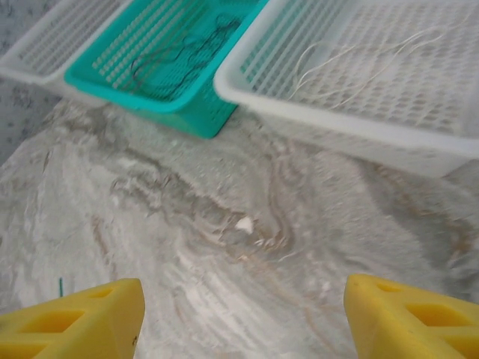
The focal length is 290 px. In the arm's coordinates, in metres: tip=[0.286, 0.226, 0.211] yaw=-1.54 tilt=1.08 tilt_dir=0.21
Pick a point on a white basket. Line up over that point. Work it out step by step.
White basket: pixel (412, 121)
Spot straight below the gripper: (319, 345)
Offset right in the image ≈ 0.134 m
Offset up in the image ≈ 0.203 m
Image right, in the arm's axes = (cos(yaw), sin(yaw)) = (cos(-1.54), sin(-1.54)) = (0.031, -1.000)
Image up, in the arm's axes = (-sin(yaw), cos(yaw)) = (1.000, 0.031)
Move = offset right · image right + offset up · image up = 0.134 · (0.031, -1.000) + 0.203 · (1.000, 0.031) = (0.207, -0.128) m
Target = tip + move = (0.286, 0.226) + (0.207, -0.128) = (0.493, 0.098) m
Distance to move = √(0.207² + (-0.128)²) = 0.243 m
Lined up to begin with (within 0.02 m)? 0.243 ≥ 0.02, so no
